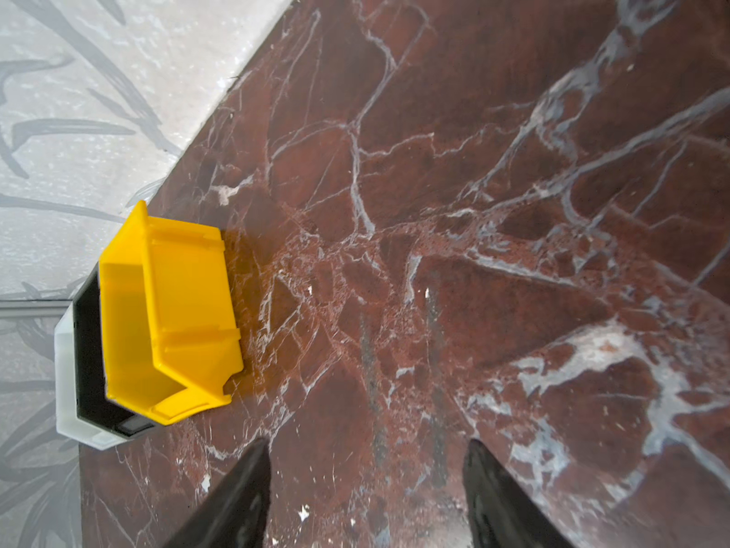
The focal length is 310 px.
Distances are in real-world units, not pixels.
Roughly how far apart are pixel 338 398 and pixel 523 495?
0.563 feet

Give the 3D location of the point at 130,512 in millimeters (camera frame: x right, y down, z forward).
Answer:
(-356, 338, 460)

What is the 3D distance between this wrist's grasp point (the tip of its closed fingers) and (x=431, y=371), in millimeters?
101

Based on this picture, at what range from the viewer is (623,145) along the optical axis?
0.452ft

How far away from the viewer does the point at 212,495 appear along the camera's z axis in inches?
2.80

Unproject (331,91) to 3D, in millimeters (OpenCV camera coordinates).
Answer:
(-27, -136, 247)

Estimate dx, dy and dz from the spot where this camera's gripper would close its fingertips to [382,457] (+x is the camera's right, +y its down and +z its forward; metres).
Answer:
(0.013, 0.063, 0.109)

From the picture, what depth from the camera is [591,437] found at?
139 mm

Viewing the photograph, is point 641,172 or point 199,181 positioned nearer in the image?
point 641,172

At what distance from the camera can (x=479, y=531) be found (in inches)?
3.21

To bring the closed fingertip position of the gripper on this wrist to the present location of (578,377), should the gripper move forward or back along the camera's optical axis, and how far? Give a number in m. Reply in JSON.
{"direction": "forward", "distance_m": 0.049}

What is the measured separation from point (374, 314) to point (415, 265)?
0.145ft

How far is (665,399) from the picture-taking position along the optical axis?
126mm

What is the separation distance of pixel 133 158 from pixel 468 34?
1.533ft

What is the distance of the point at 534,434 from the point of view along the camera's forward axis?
5.99 inches

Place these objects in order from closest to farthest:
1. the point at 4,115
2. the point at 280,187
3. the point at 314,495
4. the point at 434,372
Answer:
the point at 434,372 → the point at 314,495 → the point at 280,187 → the point at 4,115

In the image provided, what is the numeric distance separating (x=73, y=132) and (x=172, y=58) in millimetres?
165

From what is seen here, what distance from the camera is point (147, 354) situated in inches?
12.84

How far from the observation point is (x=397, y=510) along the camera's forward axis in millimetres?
195

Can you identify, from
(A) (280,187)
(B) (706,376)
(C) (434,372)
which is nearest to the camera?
(B) (706,376)

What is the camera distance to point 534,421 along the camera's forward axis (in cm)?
15.2

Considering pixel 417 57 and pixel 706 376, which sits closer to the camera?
pixel 706 376

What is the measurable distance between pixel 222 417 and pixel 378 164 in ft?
0.924

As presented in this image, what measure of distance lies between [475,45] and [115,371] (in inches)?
15.53

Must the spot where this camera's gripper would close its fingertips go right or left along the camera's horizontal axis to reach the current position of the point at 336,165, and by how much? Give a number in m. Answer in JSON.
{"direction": "left", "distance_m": 0.020}

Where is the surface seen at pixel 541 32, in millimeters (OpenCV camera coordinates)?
(90, -115, 159)

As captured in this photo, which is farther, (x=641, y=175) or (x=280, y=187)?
(x=280, y=187)
